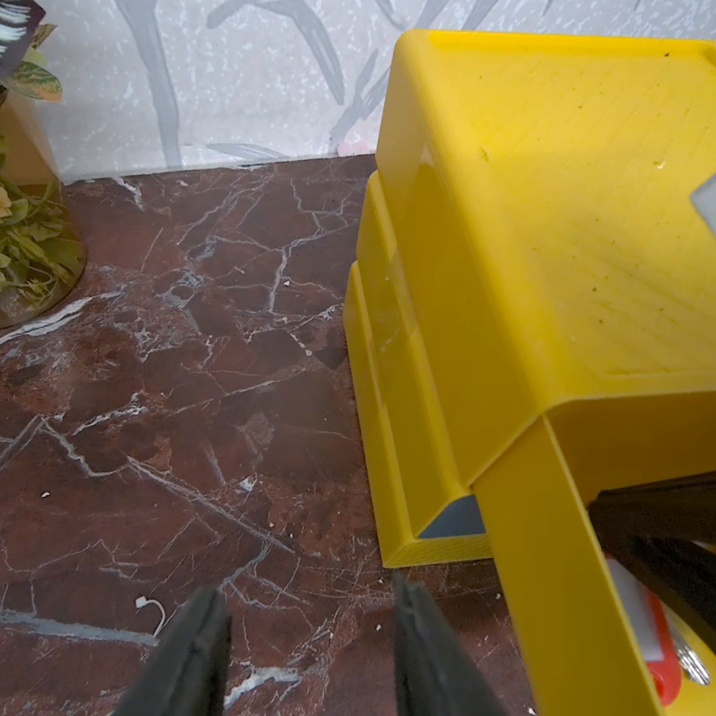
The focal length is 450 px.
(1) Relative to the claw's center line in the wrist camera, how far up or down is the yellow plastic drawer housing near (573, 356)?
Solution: 31 mm up
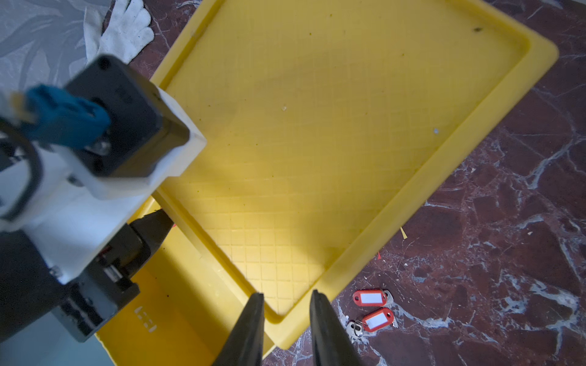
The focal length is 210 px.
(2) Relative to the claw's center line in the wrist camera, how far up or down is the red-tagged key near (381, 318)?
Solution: 222 mm down
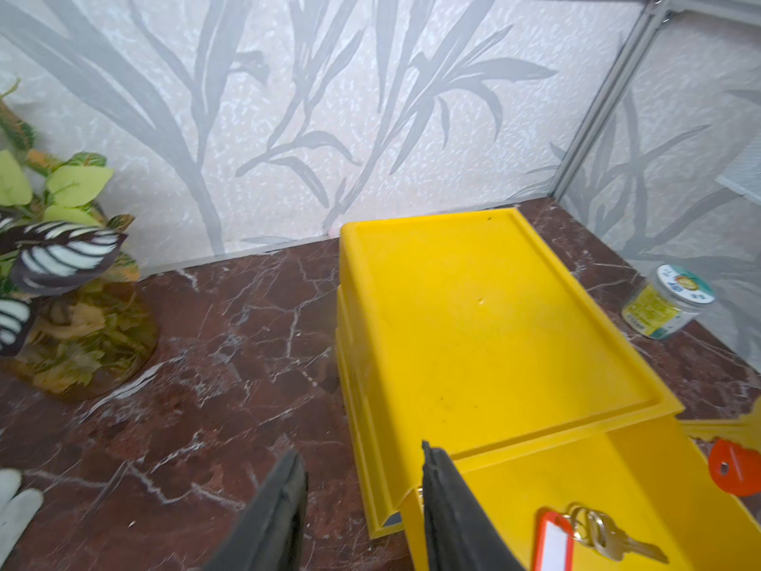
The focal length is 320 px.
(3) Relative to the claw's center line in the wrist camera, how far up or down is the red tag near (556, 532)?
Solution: 144 mm down
